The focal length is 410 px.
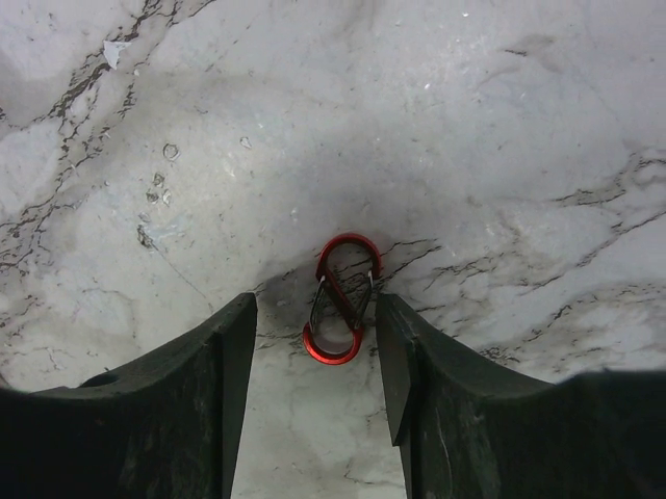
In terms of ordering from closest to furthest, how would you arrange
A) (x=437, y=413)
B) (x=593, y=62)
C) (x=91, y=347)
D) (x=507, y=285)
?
(x=437, y=413) → (x=593, y=62) → (x=507, y=285) → (x=91, y=347)

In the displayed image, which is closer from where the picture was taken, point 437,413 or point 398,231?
point 437,413

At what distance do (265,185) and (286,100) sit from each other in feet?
0.098

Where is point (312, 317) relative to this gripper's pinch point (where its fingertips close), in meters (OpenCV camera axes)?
(-0.002, 0.007, 0.008)

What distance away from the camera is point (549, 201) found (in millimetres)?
135

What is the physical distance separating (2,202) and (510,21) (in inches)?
7.71

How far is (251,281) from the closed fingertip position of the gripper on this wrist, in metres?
0.027

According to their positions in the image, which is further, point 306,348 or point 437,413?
point 306,348

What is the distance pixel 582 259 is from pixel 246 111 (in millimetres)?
125

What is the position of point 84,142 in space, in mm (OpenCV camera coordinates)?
(-93, -40, 150)

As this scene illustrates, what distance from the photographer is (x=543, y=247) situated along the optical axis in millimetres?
139

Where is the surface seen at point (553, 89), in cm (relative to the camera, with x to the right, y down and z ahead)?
(6.8, -5.0, 12.6)

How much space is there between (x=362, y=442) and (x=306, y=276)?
0.076 meters

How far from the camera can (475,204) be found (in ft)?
0.454

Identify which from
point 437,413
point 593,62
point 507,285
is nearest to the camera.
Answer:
point 437,413

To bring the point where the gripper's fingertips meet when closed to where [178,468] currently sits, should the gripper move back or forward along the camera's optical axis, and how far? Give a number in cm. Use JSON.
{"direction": "back", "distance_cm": 7.8}

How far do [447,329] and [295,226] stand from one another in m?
0.068

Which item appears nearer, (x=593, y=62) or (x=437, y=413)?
(x=437, y=413)

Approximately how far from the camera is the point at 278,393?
170mm

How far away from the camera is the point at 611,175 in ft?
0.428

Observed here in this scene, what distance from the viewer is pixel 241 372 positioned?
0.118 metres

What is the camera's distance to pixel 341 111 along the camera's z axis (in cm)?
13.6

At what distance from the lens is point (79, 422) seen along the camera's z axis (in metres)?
0.046

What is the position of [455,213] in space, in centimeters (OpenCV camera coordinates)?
(4.1, -1.3, 14.0)

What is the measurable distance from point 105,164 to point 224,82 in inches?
2.19

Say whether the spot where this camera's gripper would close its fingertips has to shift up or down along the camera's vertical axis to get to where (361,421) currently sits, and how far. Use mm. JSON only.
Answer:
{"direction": "down", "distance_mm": 52}

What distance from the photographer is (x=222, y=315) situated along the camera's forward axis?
0.117 meters
